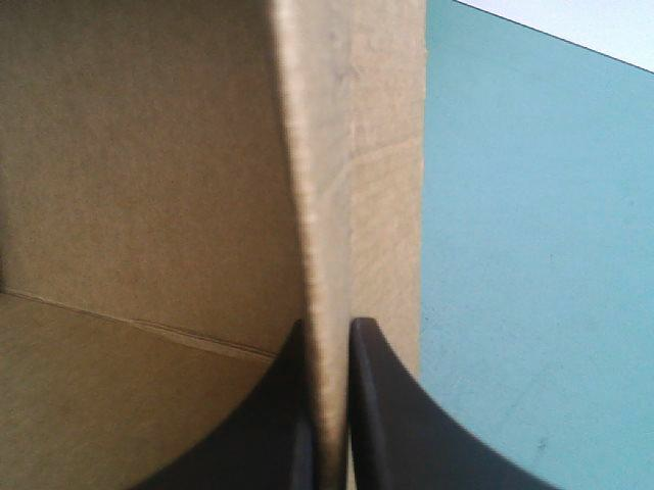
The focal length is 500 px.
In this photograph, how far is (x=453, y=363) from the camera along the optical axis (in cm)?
39.5

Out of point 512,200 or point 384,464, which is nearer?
point 384,464

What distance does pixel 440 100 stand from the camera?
476 millimetres

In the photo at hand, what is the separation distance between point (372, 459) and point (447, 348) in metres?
0.350

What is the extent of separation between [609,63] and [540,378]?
1.013 feet

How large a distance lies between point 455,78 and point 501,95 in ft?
0.150

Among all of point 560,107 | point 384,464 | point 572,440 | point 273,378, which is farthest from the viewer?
point 560,107

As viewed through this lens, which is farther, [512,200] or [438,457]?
[512,200]

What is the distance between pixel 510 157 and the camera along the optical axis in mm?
456

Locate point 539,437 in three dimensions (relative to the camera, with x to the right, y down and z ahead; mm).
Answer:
(158, 161, 379)

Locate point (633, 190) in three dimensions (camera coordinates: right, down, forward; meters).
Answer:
(0.268, -0.027, 0.446)

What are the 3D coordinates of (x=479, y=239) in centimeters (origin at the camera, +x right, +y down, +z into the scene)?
(13.0, 1.5, 42.9)

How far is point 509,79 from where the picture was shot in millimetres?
484

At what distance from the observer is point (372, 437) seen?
0.073 meters

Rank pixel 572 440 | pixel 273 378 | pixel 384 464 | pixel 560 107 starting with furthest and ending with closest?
1. pixel 560 107
2. pixel 572 440
3. pixel 273 378
4. pixel 384 464

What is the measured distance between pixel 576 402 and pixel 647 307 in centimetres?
10.0

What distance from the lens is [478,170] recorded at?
0.451 meters

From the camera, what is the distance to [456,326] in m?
0.405

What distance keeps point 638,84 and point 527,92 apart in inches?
4.17

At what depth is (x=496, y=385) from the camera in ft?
1.281

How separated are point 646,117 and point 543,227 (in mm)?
153

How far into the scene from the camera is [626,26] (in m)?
0.501

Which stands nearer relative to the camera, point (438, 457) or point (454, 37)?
point (438, 457)
